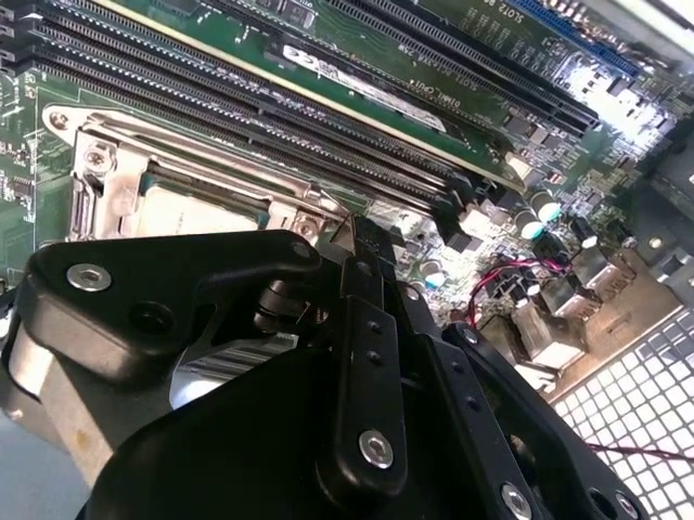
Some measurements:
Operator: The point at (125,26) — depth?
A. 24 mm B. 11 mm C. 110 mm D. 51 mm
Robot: C.
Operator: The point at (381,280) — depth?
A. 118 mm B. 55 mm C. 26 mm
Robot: A.
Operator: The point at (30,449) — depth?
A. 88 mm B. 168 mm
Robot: B.
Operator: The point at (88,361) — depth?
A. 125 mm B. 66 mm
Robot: B.
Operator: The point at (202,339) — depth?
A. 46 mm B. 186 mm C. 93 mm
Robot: C.
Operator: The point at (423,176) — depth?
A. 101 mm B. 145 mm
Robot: B.
